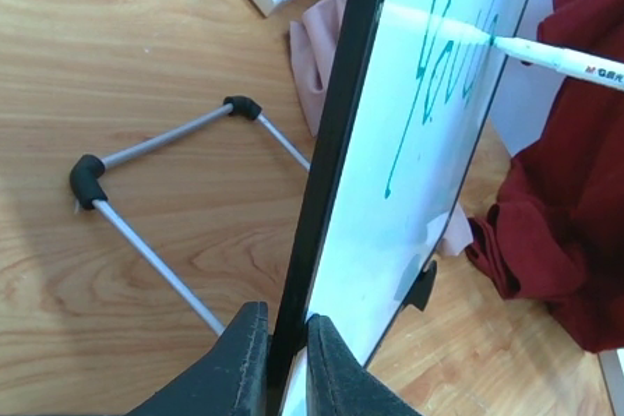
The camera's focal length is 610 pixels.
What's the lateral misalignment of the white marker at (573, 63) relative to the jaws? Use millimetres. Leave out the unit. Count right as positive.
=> 117
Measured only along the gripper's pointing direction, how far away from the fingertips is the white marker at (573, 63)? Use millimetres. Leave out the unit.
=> 142
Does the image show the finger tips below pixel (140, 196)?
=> yes
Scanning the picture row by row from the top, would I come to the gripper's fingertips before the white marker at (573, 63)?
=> no
